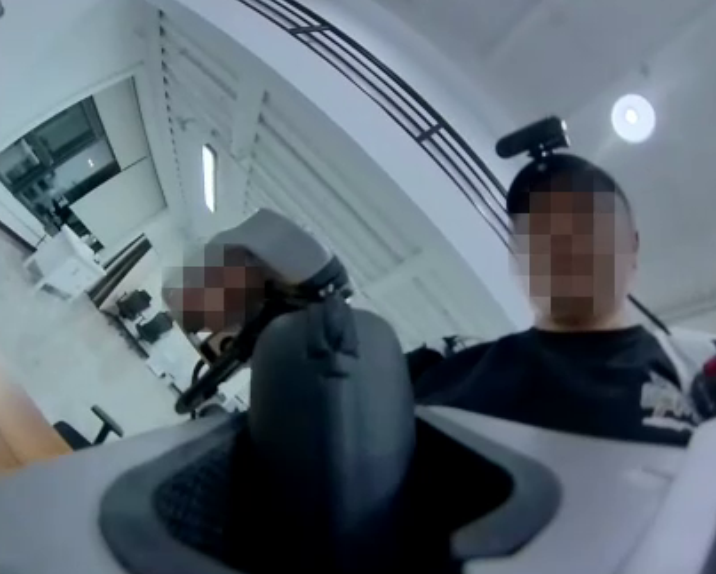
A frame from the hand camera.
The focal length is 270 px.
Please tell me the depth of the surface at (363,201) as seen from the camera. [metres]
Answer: Its depth is about 1.931 m.
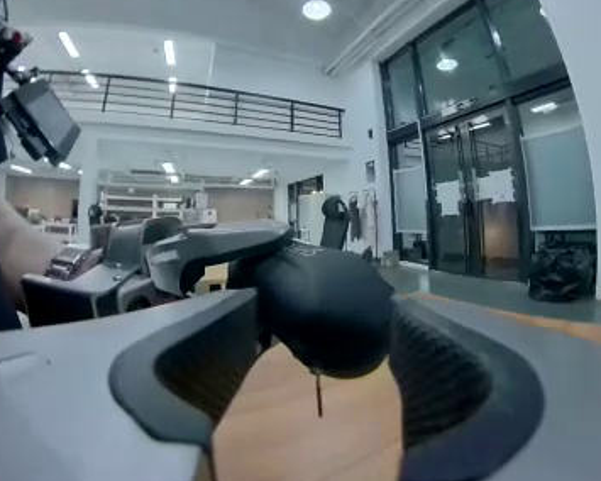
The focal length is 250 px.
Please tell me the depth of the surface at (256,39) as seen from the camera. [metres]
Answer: Its depth is about 3.932 m.
